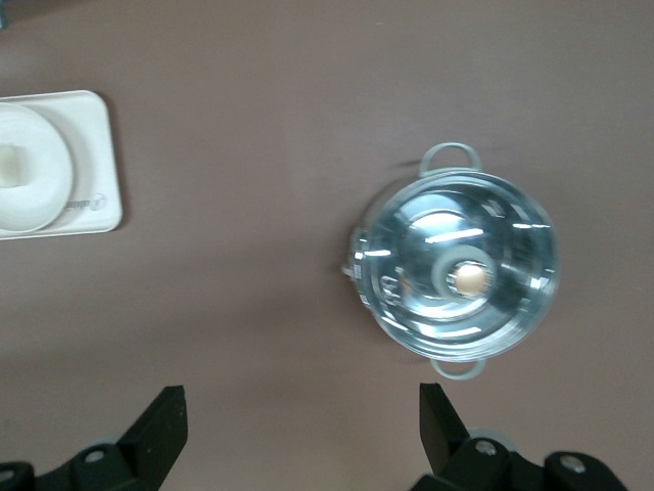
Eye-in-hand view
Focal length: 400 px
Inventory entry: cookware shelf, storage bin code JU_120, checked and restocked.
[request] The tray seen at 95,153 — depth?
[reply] Depth: 62.0 cm.
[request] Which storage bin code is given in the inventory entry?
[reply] JU_120
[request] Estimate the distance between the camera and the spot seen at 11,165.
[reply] Looks like 62.6 cm.
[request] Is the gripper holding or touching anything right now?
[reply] No, nothing
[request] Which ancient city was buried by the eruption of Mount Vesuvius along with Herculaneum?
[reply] Pompeii was buried along with Herculaneum in AD 79.
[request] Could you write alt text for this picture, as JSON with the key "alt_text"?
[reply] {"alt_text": "Overhead view of a lidded metal pot and a white item with rounded corners on a plain brownish surface, with black gripper fingers at the bottom edge."}
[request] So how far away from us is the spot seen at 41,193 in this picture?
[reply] 63.4 cm.
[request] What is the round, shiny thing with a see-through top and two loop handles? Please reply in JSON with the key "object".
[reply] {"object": "pot with a glass lid"}
